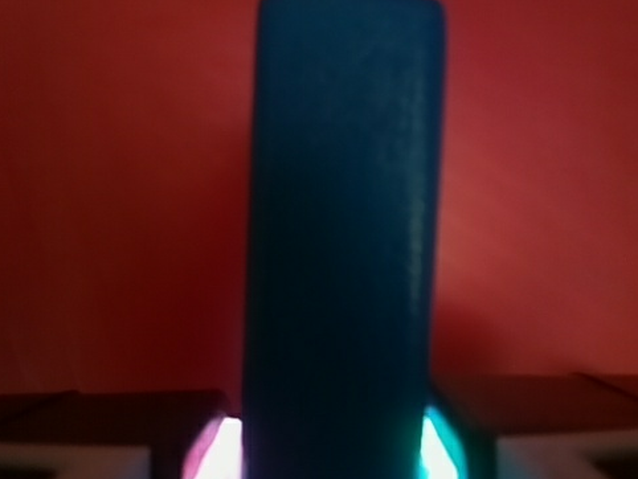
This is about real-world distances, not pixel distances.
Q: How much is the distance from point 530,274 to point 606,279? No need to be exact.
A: The distance is about 2 centimetres.
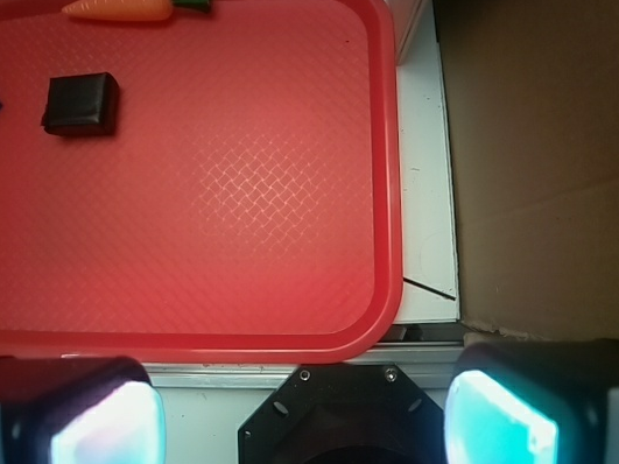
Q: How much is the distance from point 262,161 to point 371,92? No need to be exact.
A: The distance is about 10 centimetres.
